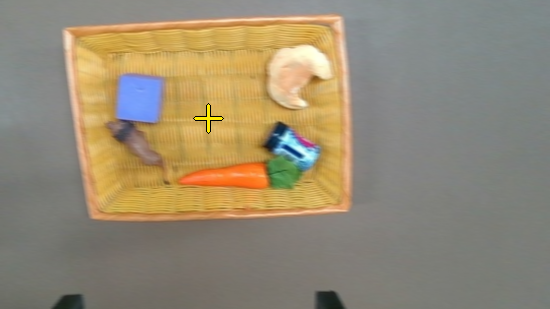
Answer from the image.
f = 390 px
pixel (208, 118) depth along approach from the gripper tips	17.1 inches
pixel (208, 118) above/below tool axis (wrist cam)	2.6 inches up
